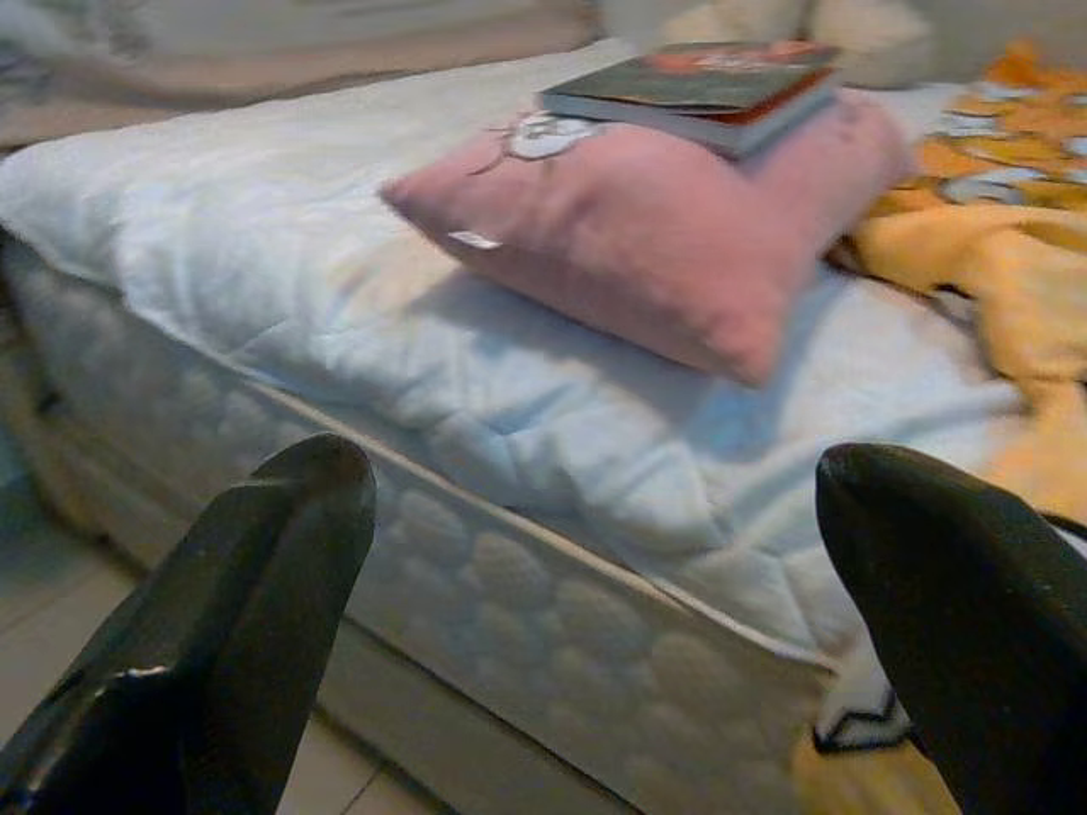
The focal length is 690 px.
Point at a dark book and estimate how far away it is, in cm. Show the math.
Location: (705, 77)
Edge pixels: (542, 101), (829, 101)
Size in pixels = 829 - 542 = 287 px
True size ≈ 19.2 cm
Distance from the camera = focal length × true size / size in pixels = 690 × 19.2 / 287 = 46.2 cm
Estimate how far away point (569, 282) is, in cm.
36.2
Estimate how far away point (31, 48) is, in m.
0.81
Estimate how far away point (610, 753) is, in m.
0.43
